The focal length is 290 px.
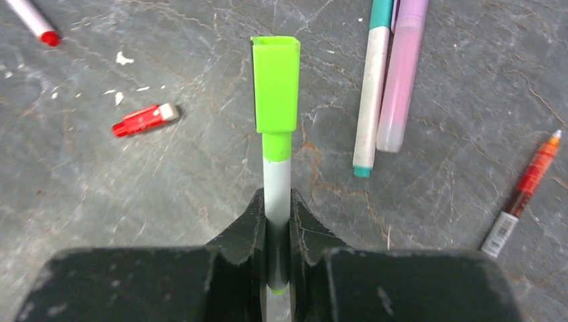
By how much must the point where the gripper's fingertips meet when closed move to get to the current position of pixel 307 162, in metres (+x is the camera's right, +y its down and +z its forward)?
(0.018, -0.016, 0.044)

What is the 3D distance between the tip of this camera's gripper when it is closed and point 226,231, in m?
0.061

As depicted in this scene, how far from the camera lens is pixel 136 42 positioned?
0.185 m

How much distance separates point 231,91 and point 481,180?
179 millimetres

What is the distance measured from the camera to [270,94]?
75 millimetres

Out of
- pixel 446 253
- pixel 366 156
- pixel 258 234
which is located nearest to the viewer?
pixel 446 253

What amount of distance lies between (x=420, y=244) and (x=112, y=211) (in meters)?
0.214

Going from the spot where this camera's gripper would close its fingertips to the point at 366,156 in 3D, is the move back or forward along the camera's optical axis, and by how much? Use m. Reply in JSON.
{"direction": "forward", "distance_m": 0.033}

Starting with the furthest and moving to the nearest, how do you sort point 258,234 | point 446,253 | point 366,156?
point 366,156
point 258,234
point 446,253

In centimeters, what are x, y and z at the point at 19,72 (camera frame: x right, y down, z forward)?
(-17.1, -5.8, 18.7)

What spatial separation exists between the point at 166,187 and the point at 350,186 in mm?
125

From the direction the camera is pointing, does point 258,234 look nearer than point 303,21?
Yes

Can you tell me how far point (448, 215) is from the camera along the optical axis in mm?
198

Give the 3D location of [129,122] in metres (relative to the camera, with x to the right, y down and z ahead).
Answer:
(-0.095, -0.024, 0.179)

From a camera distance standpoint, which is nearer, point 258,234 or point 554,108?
point 258,234

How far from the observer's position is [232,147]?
0.632ft

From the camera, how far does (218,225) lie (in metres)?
0.199

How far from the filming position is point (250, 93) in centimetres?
18.9

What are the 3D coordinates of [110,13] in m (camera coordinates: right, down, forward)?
(-0.110, -0.095, 0.183)

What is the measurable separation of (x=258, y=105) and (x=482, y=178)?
18.7 centimetres

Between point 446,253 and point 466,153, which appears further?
point 466,153

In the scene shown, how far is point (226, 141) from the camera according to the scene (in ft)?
0.631

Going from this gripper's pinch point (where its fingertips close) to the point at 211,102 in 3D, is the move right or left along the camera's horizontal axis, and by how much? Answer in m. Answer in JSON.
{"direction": "left", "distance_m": 0.045}

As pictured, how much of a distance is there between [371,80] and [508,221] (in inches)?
5.17

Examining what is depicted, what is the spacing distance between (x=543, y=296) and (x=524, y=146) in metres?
0.109

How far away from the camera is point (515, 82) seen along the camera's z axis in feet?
0.619

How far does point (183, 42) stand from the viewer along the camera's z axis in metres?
0.185
